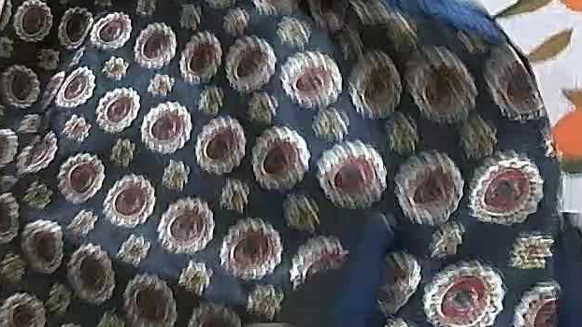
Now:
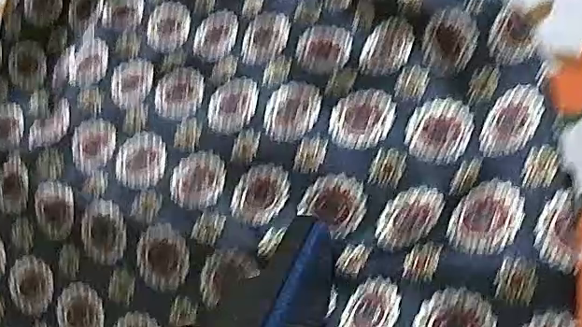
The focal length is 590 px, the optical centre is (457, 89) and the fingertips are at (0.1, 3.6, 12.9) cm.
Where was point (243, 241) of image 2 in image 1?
[232, 294]
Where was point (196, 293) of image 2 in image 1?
out of view
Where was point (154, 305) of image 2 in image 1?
out of view
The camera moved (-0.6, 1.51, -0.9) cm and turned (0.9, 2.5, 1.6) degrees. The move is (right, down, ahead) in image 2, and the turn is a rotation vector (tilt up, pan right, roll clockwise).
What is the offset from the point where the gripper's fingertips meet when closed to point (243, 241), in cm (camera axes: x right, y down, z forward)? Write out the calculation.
Same point in image 1: (232, 294)
Lens distortion: too large to triangulate
Depth by eye ≈ 14.5 cm
Right of the camera ≈ -5.7 cm
Down from the camera ≈ 4.0 cm
From the fingertips = (right, down, depth) - fingertips = (-5.7, 4.0, 14.5) - (0.1, 3.6, 12.9) = (-5.8, 0.4, 1.6) cm
Would the fingertips close on that exact spot? no
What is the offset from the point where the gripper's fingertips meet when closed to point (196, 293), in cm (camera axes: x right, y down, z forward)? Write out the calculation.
Same point in image 1: out of view, so can't triangulate
Depth by eye ≈ 13.7 cm
Right of the camera ≈ -6.8 cm
Down from the camera ≈ 5.3 cm
From the fingertips = (right, down, depth) - fingertips = (-6.8, 5.3, 13.7) - (0.1, 3.6, 12.9) = (-6.9, 1.7, 0.8) cm
Would the fingertips close on that exact spot? no
